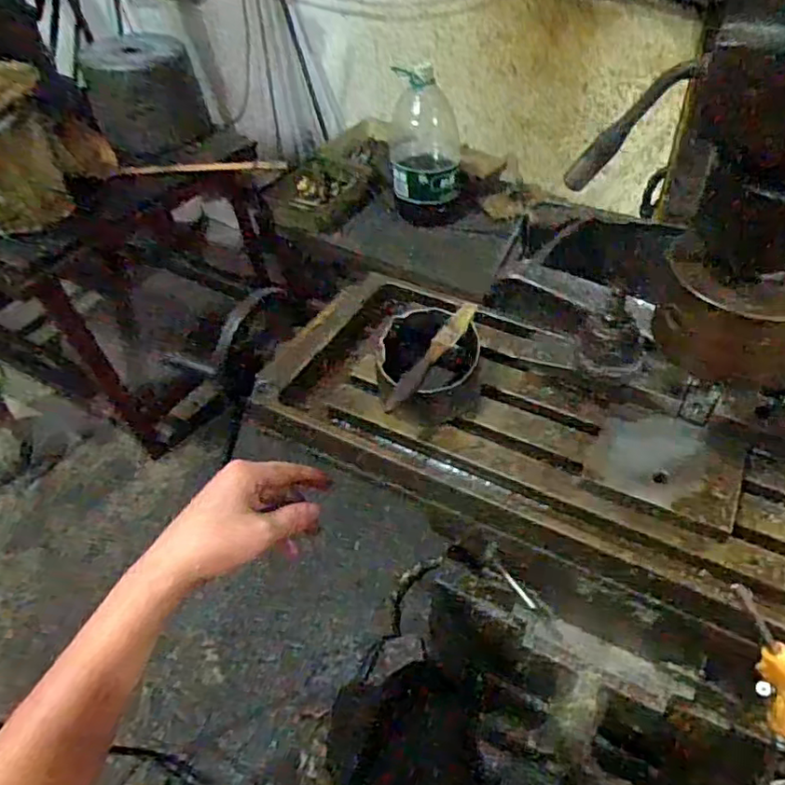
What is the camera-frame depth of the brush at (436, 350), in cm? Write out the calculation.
Opposite edges: (474, 304), (387, 412)
True size parallel to the image plane ~ 13.4 cm
Size in pixels = sqrt((474 - 387)**2 + (412 - 304)**2) = 139 px
Focal length ~ 600 px
Distance from the camera = focal length * true size / size in pixels = 600 * 13.4 / 139 = 57.8 cm
